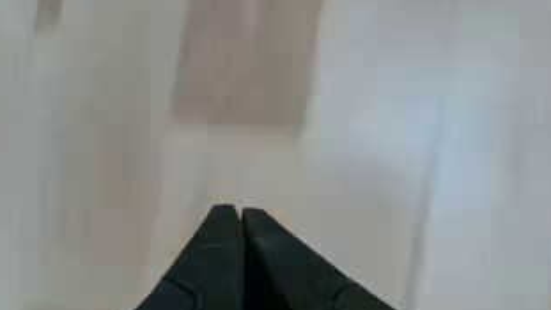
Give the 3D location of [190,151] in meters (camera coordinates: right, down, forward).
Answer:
(-0.029, -0.001, 0.195)

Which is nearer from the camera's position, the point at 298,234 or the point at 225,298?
the point at 225,298

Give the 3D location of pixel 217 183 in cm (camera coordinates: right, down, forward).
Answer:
(-2.0, 1.0, 19.5)

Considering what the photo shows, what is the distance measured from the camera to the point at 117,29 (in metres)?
0.196

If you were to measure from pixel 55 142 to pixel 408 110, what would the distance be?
121 mm

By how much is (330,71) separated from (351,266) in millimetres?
65

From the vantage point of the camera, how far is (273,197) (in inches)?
7.72

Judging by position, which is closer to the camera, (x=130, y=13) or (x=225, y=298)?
(x=225, y=298)

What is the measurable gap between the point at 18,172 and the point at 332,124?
0.360ft

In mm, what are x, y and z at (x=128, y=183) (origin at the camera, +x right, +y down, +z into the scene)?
(-51, 10, 194)

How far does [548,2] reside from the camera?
8.06 inches

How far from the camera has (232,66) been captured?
0.647 feet

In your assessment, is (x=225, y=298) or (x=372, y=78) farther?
(x=372, y=78)

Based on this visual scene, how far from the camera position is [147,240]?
7.62 inches

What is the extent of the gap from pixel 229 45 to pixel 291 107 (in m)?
0.030

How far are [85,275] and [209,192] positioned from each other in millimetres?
52

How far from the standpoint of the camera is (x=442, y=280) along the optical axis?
19.7 centimetres

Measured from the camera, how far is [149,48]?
0.196 m

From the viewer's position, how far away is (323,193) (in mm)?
197

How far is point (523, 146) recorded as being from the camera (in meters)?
0.200
